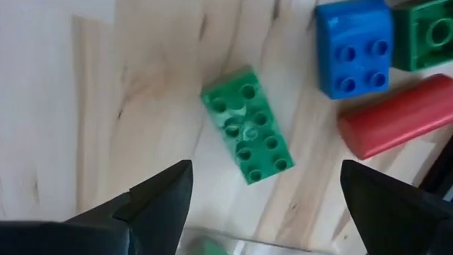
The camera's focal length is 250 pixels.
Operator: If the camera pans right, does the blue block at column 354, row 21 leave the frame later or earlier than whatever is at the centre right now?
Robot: later
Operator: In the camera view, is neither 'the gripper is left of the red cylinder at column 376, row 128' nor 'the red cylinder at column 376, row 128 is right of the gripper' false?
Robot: yes
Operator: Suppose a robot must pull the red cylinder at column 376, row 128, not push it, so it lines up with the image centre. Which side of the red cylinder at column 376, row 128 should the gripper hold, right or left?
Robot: left
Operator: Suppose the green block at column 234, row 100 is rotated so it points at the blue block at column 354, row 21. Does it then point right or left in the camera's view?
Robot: right
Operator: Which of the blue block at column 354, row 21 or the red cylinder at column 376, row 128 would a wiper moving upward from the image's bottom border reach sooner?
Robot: the red cylinder
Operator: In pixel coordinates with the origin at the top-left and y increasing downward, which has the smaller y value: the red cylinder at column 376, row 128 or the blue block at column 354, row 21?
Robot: the blue block
